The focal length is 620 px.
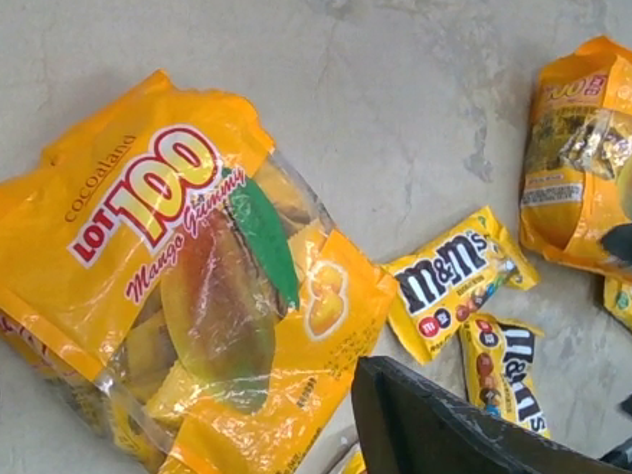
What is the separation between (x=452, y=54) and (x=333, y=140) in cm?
14.4

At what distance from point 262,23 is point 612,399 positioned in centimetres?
43.1

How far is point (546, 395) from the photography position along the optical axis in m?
0.496

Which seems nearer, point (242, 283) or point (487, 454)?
point (487, 454)

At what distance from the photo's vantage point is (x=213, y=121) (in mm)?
240

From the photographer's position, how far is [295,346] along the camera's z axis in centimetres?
25.7

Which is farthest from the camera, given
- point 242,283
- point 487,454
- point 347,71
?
point 347,71

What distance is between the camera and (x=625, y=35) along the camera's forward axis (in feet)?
2.170

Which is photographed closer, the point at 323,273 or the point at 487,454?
the point at 487,454

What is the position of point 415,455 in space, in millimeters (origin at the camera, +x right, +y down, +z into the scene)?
(17, 39, 113)

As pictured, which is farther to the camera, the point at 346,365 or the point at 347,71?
the point at 347,71

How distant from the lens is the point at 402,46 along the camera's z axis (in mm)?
432

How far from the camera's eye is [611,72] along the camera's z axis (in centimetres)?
47.5

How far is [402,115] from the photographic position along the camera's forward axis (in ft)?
1.390

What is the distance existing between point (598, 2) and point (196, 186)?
538 millimetres

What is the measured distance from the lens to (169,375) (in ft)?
0.748

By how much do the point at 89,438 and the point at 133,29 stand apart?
0.195m

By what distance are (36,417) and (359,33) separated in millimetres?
297

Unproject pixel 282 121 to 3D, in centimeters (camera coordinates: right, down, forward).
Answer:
(-2.0, -6.4, 35.4)

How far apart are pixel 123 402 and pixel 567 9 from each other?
536 millimetres

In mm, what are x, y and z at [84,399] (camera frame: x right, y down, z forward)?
(-86, 60, 216)

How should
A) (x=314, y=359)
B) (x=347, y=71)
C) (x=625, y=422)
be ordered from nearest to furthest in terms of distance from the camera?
1. (x=314, y=359)
2. (x=347, y=71)
3. (x=625, y=422)

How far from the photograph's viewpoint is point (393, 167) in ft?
1.351
